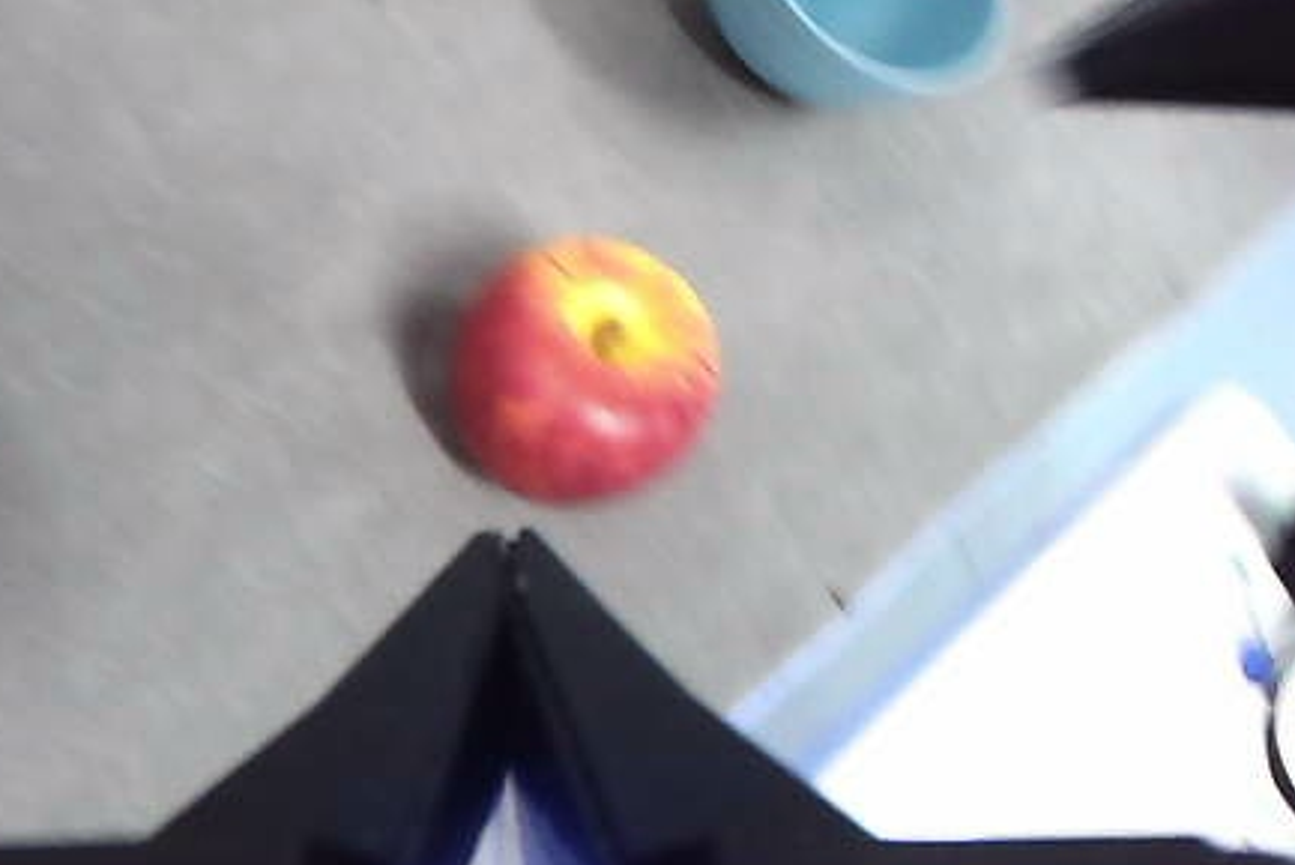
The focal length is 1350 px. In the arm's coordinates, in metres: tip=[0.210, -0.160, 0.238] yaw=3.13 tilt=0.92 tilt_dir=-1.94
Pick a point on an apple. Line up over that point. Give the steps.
Apple: pixel (587, 366)
Spot straight below the gripper: (104, 838)
Gap right in the image ≈ 0.110 m
Gap up in the image ≈ 0.123 m
Image right, in the arm's axes = (cos(yaw), sin(yaw)) = (cos(3.13), sin(3.13)) = (-1.000, 0.012)
Image up, in the arm's axes = (-sin(yaw), cos(yaw)) = (-0.012, -1.000)
Move = gap right · image right + gap up · image up = 0.110 · (-1.000, 0.012) + 0.123 · (-0.012, -1.000) = (-0.111, -0.122) m
Goal = tip + move = (0.210, -0.160) + (-0.111, -0.122) = (0.099, -0.282) m
Length of the move = √((-0.111)² + (-0.122)²) = 0.165 m
Lined up already (within 0.02 m)? 0.165 ≥ 0.02, so no
